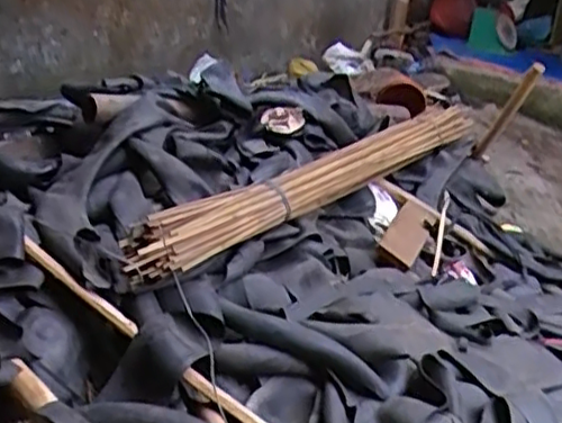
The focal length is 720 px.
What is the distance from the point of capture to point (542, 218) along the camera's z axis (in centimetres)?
219.3

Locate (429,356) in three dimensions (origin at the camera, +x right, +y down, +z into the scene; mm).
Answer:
(270, 261, 1314)

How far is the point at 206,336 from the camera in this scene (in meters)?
1.22

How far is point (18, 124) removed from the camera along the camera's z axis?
156.1 cm

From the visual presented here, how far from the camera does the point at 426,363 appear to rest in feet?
4.21

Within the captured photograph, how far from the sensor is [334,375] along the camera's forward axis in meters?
1.25

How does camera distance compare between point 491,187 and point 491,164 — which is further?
point 491,164

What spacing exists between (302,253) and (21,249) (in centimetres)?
54.1

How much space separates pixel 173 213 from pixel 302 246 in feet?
0.99

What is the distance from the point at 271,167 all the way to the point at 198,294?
0.48 m

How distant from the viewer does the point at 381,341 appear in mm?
1274

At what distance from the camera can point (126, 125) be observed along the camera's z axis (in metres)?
1.56

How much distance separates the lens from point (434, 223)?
178.2 centimetres

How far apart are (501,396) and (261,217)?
1.824 ft

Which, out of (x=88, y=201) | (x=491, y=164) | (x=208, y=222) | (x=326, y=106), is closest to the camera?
(x=208, y=222)

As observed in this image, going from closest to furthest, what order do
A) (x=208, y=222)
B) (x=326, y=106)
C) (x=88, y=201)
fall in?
(x=208, y=222) < (x=88, y=201) < (x=326, y=106)

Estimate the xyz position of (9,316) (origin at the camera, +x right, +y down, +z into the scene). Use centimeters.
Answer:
(-43.7, 16.9, 118.1)

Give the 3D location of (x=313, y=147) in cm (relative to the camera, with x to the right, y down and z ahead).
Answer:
(8.0, -15.9, 180.6)

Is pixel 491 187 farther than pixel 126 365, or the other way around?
pixel 491 187

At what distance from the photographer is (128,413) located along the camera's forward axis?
3.586 ft

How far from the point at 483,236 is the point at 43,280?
1.10 metres

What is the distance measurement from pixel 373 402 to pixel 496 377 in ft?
0.91

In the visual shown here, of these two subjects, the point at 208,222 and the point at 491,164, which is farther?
the point at 491,164
